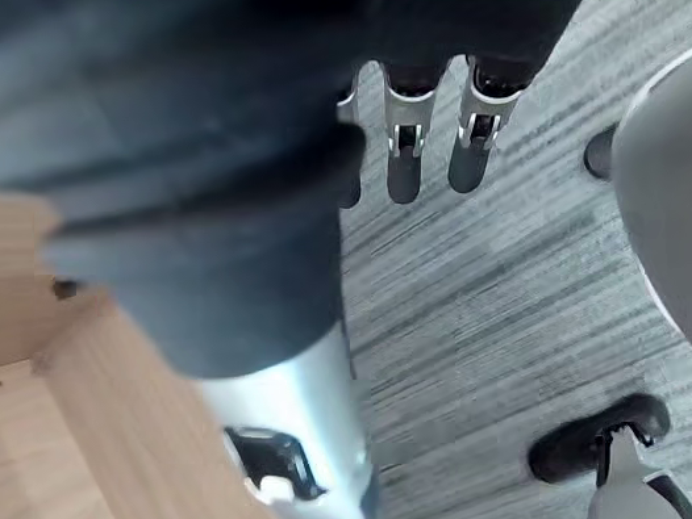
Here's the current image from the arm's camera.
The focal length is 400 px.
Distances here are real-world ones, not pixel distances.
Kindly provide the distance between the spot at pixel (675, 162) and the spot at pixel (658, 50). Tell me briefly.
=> Around 493 mm, point to point.
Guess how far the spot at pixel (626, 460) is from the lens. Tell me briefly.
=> 405 mm from the camera.
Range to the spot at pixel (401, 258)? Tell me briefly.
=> 605 mm, roughly.
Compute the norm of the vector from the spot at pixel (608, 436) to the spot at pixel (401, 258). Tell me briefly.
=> Looks like 361 mm.
